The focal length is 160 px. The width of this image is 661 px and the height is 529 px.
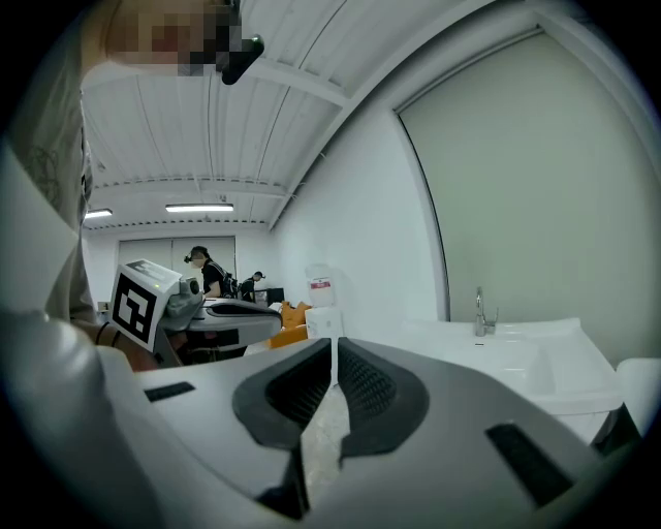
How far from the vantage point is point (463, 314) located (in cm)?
78.9

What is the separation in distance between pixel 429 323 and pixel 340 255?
1047mm

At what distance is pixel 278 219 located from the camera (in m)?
3.782

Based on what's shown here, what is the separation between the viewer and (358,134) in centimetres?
127.1

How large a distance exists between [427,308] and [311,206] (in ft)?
6.335

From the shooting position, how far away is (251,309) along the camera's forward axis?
18.7cm

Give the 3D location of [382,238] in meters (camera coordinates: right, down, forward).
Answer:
(0.383, -0.188, 1.157)

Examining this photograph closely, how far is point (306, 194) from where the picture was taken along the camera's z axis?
7.630ft

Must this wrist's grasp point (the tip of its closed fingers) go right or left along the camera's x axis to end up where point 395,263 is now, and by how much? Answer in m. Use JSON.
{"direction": "right", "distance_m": 0.453}

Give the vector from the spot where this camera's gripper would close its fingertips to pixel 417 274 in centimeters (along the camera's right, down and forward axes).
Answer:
(54.8, 2.1, 81.4)

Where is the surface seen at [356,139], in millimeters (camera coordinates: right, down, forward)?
(238, -1208, 1299)

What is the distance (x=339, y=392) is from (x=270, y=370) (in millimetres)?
1771

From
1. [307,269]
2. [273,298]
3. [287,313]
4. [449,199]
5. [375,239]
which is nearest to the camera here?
[449,199]

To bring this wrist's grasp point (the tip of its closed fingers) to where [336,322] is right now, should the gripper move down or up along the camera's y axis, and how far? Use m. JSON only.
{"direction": "down", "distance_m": 0.569}

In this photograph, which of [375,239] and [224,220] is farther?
[224,220]

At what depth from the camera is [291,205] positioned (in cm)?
289.3

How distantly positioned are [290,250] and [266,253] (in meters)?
1.530

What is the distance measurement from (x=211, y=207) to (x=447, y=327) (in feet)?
10.918

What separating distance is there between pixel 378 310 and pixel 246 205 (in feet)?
11.224

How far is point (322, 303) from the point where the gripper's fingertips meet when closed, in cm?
154.4

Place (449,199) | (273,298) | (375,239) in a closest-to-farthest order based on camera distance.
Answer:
1. (449,199)
2. (375,239)
3. (273,298)

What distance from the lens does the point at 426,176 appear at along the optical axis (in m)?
0.957

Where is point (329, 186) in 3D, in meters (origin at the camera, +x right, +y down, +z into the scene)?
(-0.032, -0.902, 1.741)

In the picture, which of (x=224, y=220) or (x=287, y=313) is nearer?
(x=287, y=313)

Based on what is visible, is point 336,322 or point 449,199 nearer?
point 449,199

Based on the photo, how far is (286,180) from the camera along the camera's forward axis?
250.0cm

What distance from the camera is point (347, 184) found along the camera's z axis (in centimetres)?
147.2
